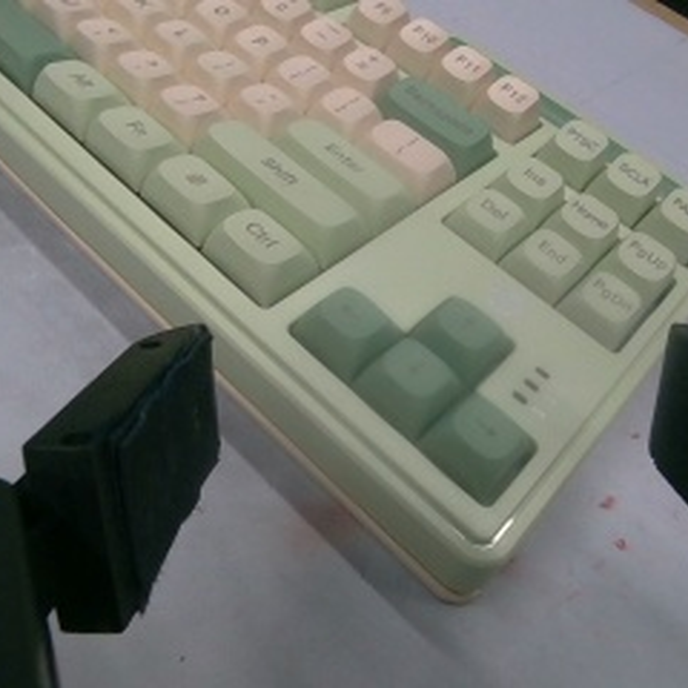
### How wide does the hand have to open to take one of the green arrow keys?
1.6 cm

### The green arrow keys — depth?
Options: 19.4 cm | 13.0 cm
13.0 cm

